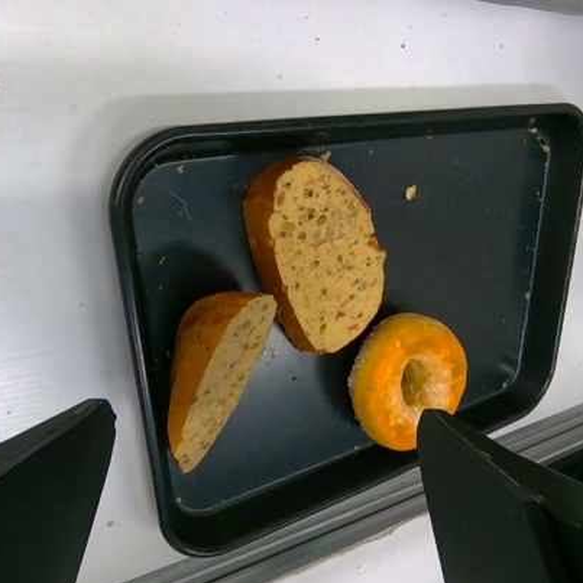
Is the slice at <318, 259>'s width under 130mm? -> Yes.
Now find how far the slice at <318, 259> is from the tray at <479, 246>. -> 157mm.
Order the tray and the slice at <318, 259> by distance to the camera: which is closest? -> The slice.
